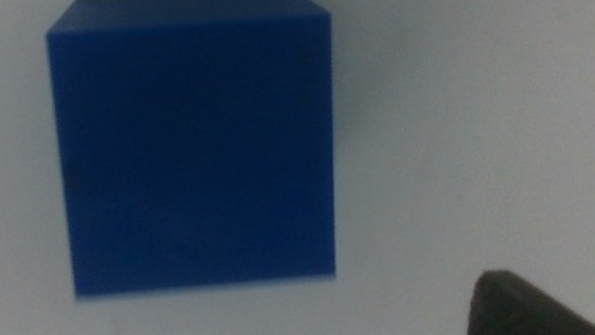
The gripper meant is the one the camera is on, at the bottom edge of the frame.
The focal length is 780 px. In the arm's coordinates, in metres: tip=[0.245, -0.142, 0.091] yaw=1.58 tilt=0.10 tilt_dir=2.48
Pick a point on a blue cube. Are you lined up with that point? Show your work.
Blue cube: pixel (192, 71)
Where the gripper would land: (224, 261)
Offset right in the picture ≈ -0.005 m
Offset up in the picture ≈ 0.036 m
Picture right, in the arm's axes = (cos(yaw), sin(yaw)) = (cos(1.58), sin(1.58)) = (-0.009, 1.000)
Picture up, in the arm's axes = (-sin(yaw), cos(yaw)) = (-1.000, -0.009)
Move = offset right × picture right + offset up × picture up = -0.005 × (-0.009, 1.000) + 0.036 × (-1.000, -0.009) = (-0.036, -0.005) m
Goal = tip + move = (0.245, -0.142) + (-0.036, -0.005) = (0.209, -0.147) m
Distance to move = √((-0.036)² + (-0.005)²) = 0.036 m
Lined up (within 0.02 m)? 0.036 ≥ 0.02, so no
